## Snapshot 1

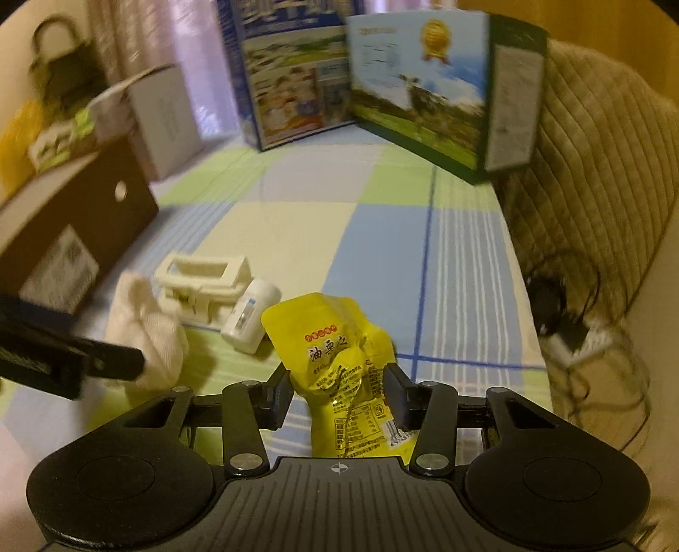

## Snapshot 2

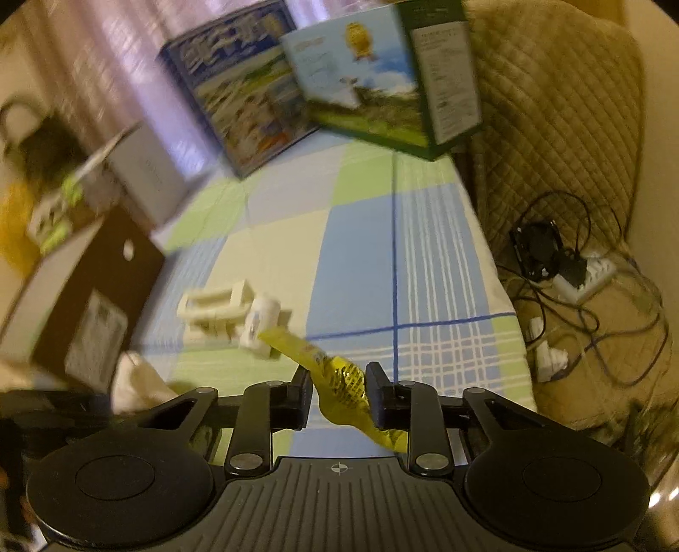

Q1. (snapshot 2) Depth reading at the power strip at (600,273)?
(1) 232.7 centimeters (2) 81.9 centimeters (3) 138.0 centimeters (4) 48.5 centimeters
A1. 4

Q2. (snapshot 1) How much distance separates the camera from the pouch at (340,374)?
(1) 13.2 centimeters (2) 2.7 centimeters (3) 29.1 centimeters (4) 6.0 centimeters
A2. 1

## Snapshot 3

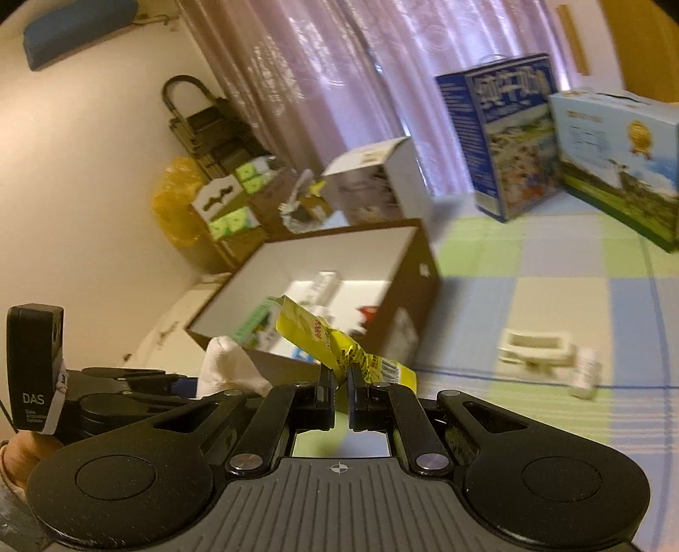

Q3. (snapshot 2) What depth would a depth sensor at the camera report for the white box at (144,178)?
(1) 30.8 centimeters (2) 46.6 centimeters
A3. 2

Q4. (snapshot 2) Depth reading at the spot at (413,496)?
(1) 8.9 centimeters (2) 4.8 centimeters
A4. 2

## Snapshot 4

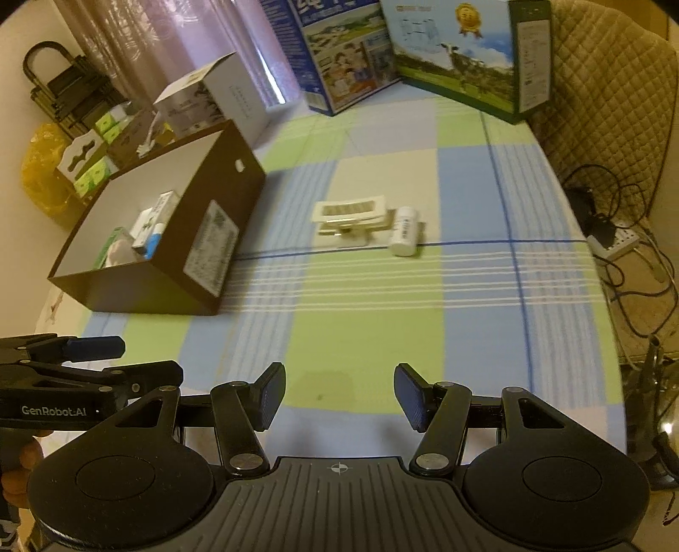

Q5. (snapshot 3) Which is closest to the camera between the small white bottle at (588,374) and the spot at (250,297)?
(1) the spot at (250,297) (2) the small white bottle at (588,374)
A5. 2

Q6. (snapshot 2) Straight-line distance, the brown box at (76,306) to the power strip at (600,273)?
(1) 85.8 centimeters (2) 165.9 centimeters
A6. 1

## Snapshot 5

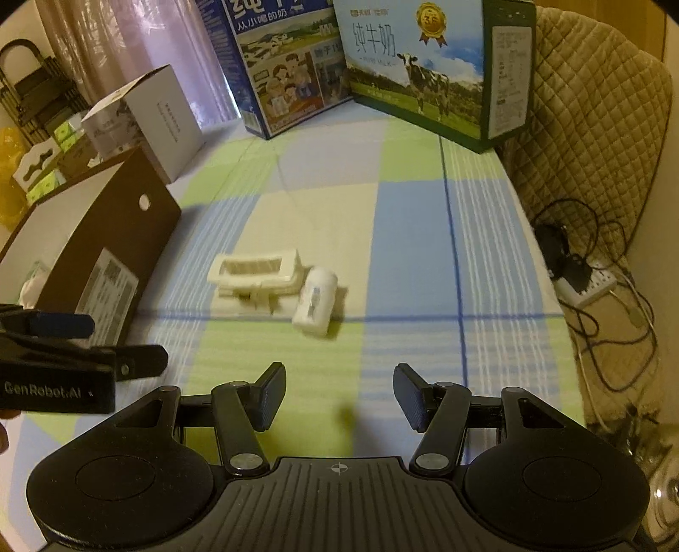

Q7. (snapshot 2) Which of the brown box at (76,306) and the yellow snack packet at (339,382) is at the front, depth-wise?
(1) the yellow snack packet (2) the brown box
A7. 1

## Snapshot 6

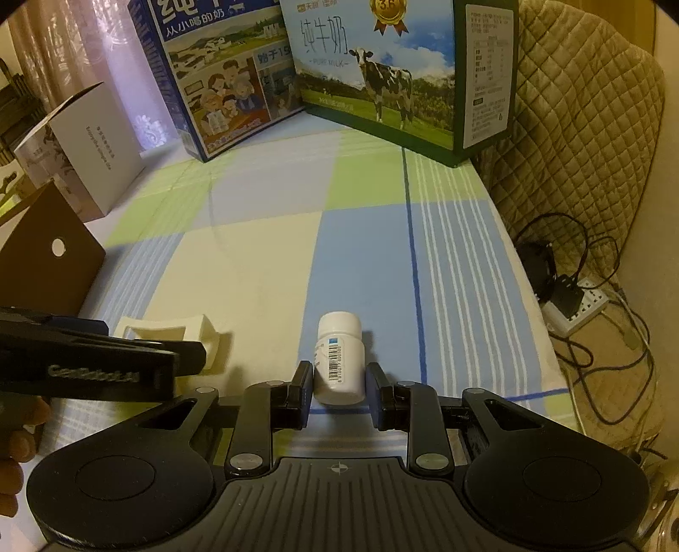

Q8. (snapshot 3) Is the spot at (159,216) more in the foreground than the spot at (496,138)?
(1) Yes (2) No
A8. 2

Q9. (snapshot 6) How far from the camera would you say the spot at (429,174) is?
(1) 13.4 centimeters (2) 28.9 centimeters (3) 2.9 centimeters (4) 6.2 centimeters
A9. 2

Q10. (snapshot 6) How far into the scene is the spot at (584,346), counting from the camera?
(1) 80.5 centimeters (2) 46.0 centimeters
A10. 2

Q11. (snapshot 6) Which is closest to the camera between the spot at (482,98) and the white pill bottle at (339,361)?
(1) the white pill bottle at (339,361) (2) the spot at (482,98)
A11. 1

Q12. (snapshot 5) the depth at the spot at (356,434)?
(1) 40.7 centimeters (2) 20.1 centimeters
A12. 2

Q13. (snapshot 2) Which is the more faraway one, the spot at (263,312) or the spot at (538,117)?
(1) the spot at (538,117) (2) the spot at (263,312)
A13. 1

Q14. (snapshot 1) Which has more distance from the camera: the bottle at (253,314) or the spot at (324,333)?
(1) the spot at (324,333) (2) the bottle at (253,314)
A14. 2

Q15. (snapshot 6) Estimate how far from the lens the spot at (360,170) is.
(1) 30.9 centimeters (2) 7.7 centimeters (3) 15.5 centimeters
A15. 1

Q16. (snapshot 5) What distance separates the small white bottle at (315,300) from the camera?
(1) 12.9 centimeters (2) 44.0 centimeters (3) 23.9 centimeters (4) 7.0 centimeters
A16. 3

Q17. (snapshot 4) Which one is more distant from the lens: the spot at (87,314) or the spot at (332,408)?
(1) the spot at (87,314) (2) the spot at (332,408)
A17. 1

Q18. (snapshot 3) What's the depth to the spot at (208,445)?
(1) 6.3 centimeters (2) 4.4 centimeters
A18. 1

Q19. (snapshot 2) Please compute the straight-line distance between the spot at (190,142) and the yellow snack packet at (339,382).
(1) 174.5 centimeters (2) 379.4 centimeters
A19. 1

